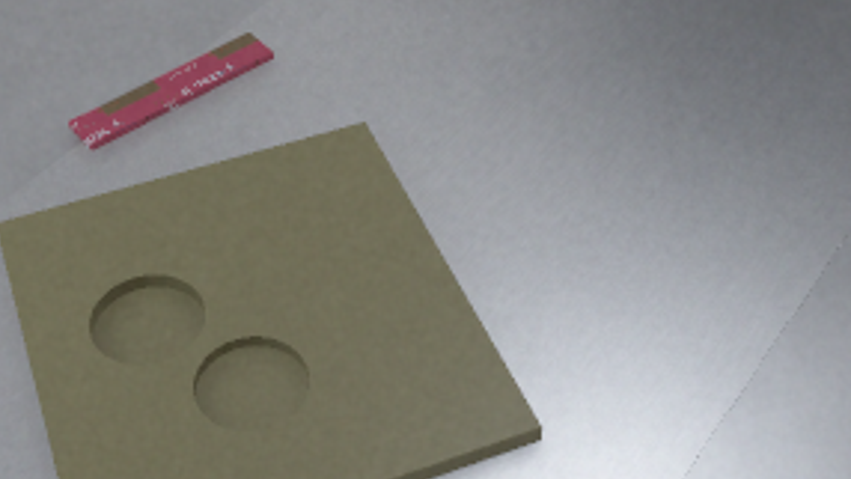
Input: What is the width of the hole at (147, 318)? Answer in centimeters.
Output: 5.4cm
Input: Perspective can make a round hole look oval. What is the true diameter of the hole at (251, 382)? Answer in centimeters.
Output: 5.2cm
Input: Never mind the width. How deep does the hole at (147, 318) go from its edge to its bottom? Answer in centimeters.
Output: 0.9cm
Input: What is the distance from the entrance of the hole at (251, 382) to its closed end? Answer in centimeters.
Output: 0.7cm
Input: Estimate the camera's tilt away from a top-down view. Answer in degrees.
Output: 43 deg
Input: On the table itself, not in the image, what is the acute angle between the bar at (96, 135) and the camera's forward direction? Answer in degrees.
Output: 48 deg
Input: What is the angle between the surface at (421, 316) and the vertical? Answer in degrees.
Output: 90 deg
